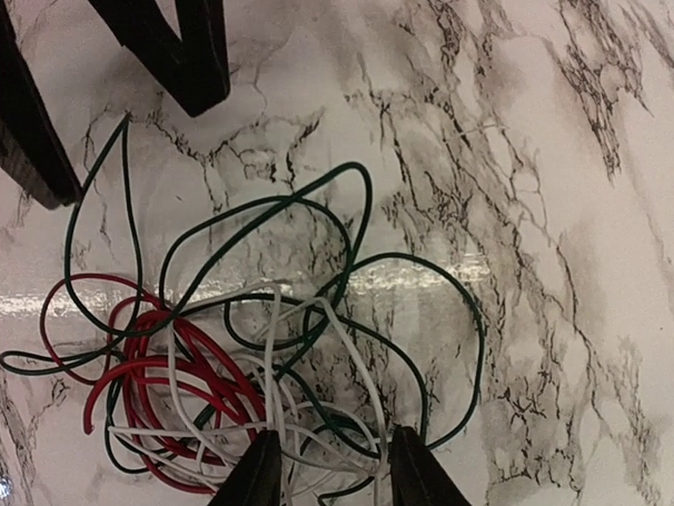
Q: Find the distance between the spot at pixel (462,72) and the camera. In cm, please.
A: 14.2 centimetres
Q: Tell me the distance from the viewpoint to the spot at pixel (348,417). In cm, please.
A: 13.3 centimetres
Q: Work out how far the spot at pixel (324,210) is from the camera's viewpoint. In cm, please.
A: 13.6 centimetres
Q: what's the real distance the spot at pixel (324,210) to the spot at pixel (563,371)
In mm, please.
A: 119 millimetres
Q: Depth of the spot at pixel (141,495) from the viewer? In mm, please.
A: 127 millimetres
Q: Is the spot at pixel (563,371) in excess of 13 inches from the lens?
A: No
